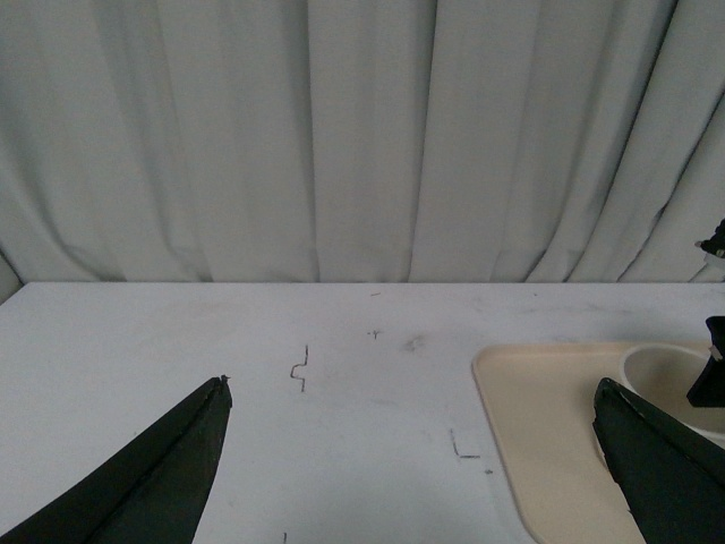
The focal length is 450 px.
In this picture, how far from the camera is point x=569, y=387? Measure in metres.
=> The depth is 0.446 m.
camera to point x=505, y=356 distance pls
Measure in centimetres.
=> Around 48.5 cm.
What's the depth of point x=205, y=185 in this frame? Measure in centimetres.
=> Somewhere near 50.9 cm.
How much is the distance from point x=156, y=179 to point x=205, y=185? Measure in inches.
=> approx 2.3 in
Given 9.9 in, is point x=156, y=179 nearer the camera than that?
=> no
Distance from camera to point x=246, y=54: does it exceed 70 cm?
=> no
